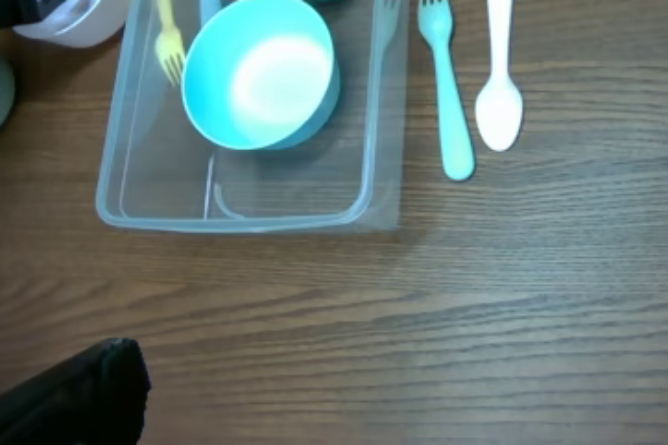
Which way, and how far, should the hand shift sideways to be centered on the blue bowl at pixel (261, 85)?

12.7 centimeters left

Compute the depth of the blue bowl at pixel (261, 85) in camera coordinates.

46.6 centimeters

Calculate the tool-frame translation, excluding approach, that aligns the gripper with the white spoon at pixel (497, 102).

5.2 centimeters right; 7.2 centimeters down

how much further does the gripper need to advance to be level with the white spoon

33.1 centimeters

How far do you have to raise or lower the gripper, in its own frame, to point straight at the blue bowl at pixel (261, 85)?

7.3 centimeters down

